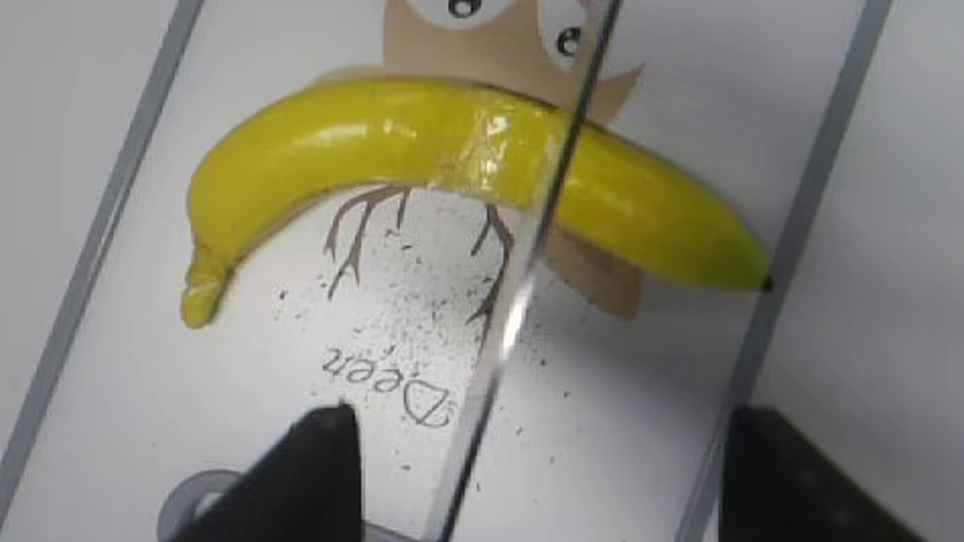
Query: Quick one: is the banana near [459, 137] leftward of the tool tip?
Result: Yep.
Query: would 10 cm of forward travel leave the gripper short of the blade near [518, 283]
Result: Yep.
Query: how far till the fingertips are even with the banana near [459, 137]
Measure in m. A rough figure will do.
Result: 0.19 m or so.
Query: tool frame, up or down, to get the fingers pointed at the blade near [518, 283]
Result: Shift down.
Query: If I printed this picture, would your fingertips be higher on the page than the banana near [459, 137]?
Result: Nope.
